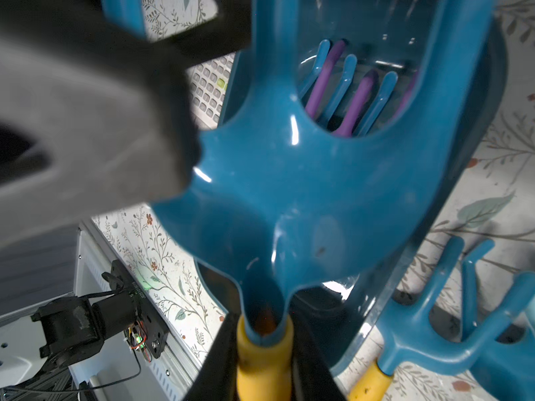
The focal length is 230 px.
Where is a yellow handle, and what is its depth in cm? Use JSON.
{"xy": [264, 380], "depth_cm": 6.7}
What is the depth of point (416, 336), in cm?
16.5
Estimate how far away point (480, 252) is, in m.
0.153
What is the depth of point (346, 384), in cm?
21.6
